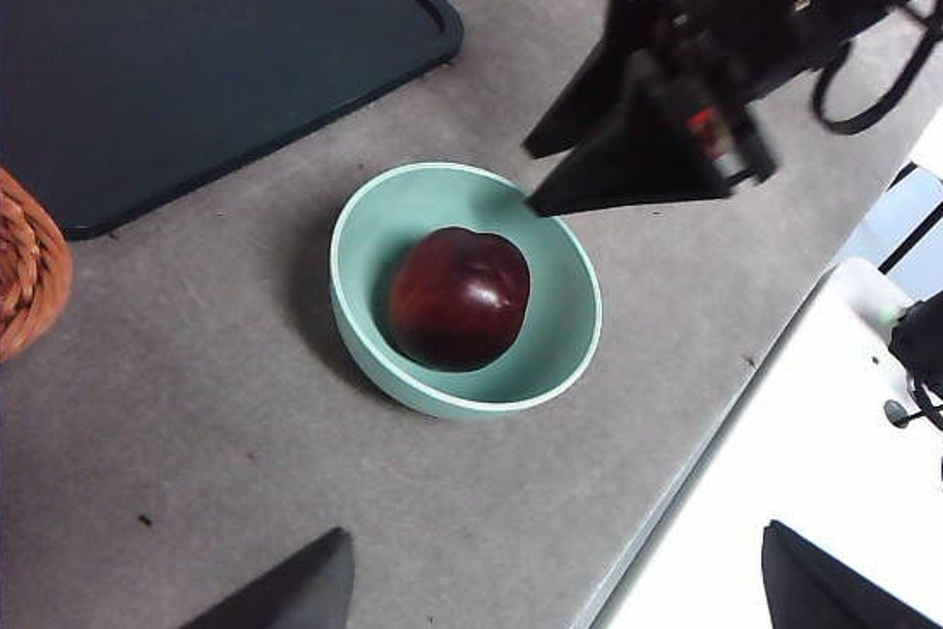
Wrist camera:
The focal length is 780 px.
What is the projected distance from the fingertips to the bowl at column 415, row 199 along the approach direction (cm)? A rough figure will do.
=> Looks like 26 cm.
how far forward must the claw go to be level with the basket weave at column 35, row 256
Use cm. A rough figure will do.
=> 14 cm ahead.
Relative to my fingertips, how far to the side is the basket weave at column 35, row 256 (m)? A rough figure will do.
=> 0.17 m to the left.
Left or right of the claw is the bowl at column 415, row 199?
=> Hmm, left.
